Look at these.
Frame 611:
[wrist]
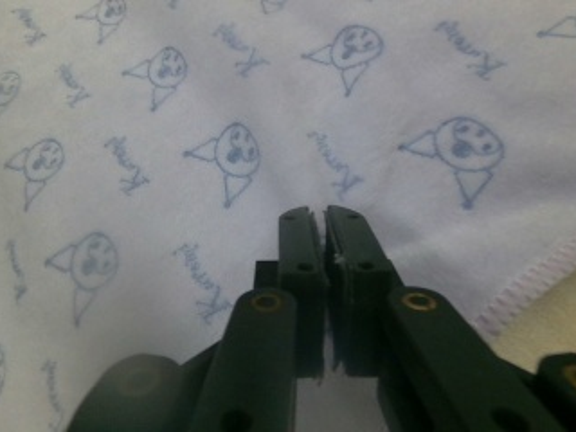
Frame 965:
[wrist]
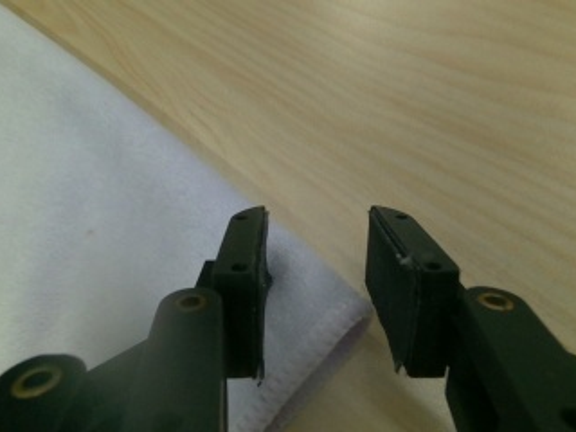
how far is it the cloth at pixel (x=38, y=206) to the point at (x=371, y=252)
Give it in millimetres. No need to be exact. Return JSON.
{"value_mm": 136}
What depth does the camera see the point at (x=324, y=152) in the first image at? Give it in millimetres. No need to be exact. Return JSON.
{"value_mm": 154}
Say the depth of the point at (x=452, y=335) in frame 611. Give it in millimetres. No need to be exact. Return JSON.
{"value_mm": 63}
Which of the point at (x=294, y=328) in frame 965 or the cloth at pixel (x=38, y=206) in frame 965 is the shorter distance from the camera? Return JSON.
{"value": "point at (x=294, y=328) in frame 965"}
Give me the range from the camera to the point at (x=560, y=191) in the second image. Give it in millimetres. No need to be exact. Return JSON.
{"value_mm": 133}
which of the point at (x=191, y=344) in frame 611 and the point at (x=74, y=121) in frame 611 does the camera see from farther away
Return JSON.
{"value": "point at (x=74, y=121) in frame 611"}
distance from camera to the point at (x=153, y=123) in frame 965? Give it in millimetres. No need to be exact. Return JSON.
{"value_mm": 171}
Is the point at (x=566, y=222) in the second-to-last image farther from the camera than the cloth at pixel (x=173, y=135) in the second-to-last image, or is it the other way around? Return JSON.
{"value": "cloth at pixel (x=173, y=135) in the second-to-last image"}
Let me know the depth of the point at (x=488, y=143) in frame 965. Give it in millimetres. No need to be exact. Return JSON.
{"value_mm": 146}
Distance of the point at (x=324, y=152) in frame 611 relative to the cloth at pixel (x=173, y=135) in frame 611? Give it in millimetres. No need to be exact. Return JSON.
{"value_mm": 70}
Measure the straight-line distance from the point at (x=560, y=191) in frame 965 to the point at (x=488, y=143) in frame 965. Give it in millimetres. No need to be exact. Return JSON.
{"value_mm": 29}
